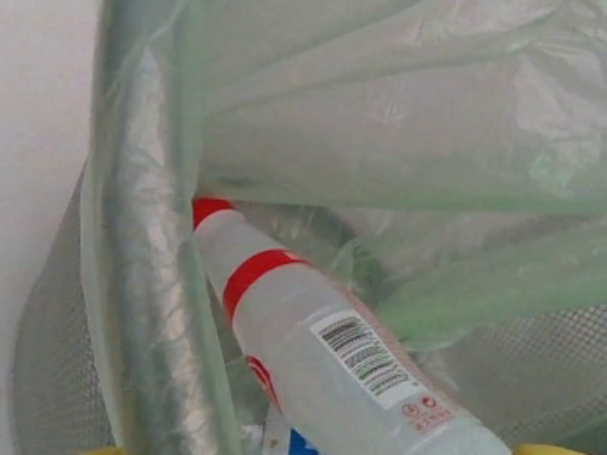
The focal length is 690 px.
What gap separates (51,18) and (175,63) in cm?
31.5

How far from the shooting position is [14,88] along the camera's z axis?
34.1cm

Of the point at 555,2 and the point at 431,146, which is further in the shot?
the point at 431,146

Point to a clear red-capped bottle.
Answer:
(355, 419)

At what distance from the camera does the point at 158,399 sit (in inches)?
2.86

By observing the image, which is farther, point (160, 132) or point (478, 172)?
point (478, 172)

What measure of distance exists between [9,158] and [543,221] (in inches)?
9.62

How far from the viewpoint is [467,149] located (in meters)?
0.249

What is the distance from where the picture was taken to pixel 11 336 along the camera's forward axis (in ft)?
1.008

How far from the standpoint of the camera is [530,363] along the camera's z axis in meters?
0.287

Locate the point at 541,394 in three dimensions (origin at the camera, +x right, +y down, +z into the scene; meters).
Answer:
(0.098, 0.069, 0.282)

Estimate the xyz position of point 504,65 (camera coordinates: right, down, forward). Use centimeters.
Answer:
(6.7, -5.4, 22.8)

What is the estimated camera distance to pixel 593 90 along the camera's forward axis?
229mm

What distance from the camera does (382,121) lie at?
250 mm

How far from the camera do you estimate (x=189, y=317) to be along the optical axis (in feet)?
0.247

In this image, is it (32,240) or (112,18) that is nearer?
(112,18)

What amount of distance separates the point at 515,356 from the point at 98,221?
9.86 inches

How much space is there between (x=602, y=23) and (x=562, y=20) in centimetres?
1.3
